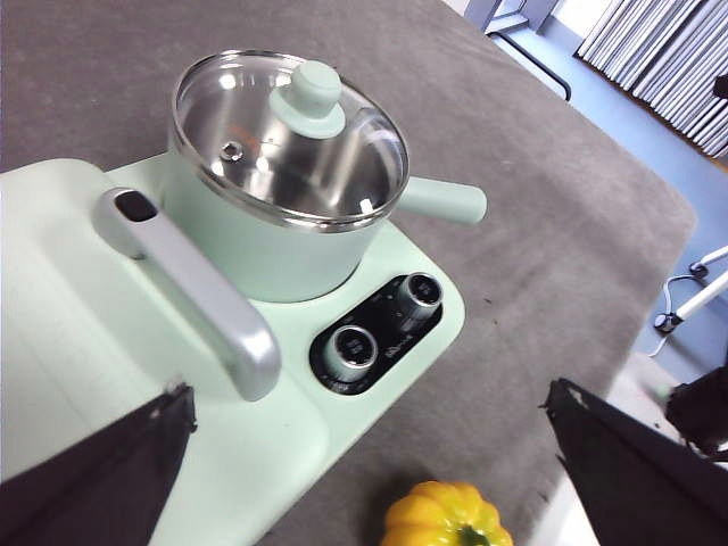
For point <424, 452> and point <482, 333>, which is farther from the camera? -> Farther: point <482, 333>
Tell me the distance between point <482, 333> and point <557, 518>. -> The distance is about 6.5 inches.
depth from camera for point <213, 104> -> I'd say 13.2 inches.
